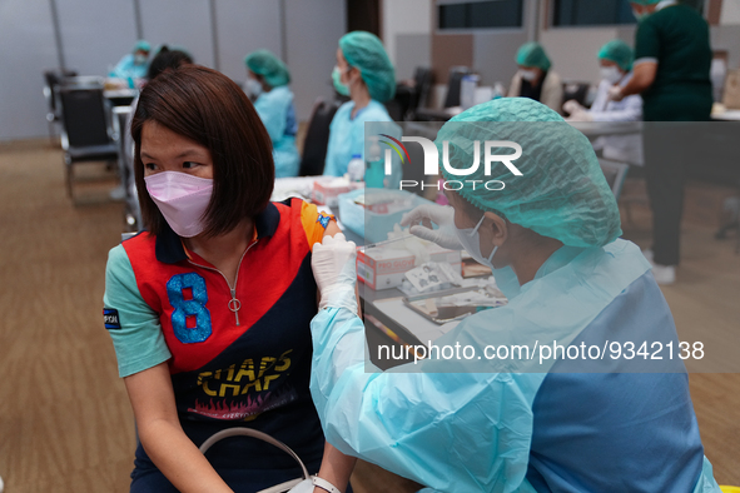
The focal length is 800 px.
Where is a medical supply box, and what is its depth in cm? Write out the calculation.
Pixel: (397, 264)
Opposite edges: (357, 270), (460, 255)
Span in pixels = sqrt((460 - 357)**2 + (270 - 255)**2) = 104 px
Real span ~ 21.1 cm
Distance from the camera = focal length * real span / span in pixels = 800 * 21.1 / 104 = 162.3 cm
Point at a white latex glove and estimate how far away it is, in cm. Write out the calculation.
Pixel: (336, 272)
Opposite edges: (331, 237), (339, 307)
Span in pixels = sqrt((339 - 331)**2 + (307 - 237)**2) = 70 px
Real span ~ 11.4 cm
Distance from the camera = focal length * real span / span in pixels = 800 * 11.4 / 70 = 130.3 cm
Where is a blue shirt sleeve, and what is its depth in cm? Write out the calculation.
Pixel: (130, 318)
Opposite edges: (112, 249), (144, 369)
Span in pixels = sqrt((144 - 112)**2 + (369 - 249)**2) = 124 px
Real span ~ 19.4 cm
Distance from the camera = focal length * real span / span in pixels = 800 * 19.4 / 124 = 125.2 cm
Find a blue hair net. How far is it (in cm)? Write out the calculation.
Pixel: (542, 165)
Opposite edges: (457, 115), (620, 233)
Span in pixels = sqrt((620 - 457)**2 + (233 - 115)**2) = 201 px
Real span ~ 26.6 cm
Distance from the camera = focal length * real span / span in pixels = 800 * 26.6 / 201 = 105.9 cm
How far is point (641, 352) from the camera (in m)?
1.03
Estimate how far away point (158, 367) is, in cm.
127.4
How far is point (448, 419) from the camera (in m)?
1.00
